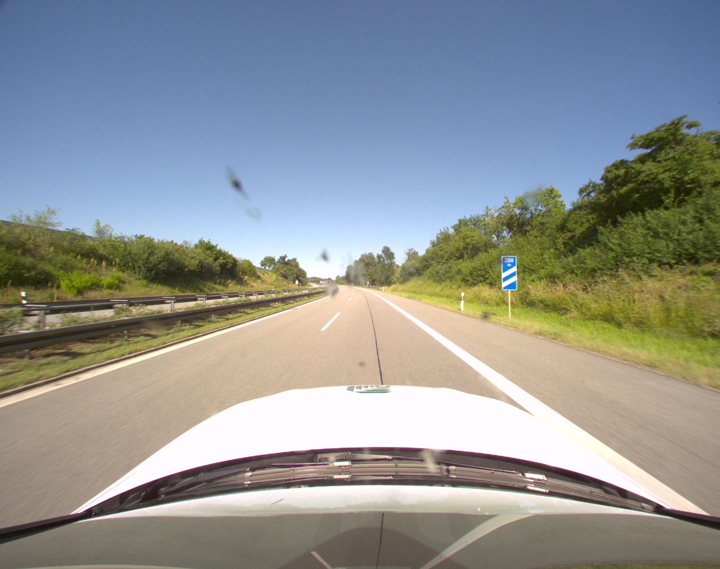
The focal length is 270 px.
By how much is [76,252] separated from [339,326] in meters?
30.7

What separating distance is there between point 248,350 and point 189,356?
123cm

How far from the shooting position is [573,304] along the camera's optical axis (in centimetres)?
1141

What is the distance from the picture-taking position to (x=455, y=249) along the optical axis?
4227 cm

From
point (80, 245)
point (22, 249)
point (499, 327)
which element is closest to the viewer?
point (499, 327)

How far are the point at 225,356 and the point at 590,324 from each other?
1185 cm

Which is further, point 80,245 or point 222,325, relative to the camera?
point 80,245

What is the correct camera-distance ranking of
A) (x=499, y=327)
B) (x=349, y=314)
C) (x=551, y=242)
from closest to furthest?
(x=499, y=327) → (x=349, y=314) → (x=551, y=242)

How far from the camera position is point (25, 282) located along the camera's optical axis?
19.1 meters

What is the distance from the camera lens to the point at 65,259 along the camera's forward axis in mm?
22607

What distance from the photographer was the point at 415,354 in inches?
226

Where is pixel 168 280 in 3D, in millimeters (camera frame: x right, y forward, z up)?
(-24828, 34085, 269)

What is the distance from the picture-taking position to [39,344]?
15.9ft

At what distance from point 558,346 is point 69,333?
1053cm

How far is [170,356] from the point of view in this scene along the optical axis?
6.17 m

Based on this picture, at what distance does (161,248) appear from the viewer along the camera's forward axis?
102ft

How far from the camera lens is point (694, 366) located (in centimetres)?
461

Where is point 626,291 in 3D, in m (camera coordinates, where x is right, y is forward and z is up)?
(9.25, 9.52, -0.29)

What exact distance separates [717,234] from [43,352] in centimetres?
1776

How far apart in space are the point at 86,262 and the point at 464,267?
38044 millimetres

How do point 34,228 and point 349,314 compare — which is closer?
point 349,314

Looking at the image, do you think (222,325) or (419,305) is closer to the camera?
(222,325)

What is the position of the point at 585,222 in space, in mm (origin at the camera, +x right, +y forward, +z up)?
(14211, 17333, 3799)
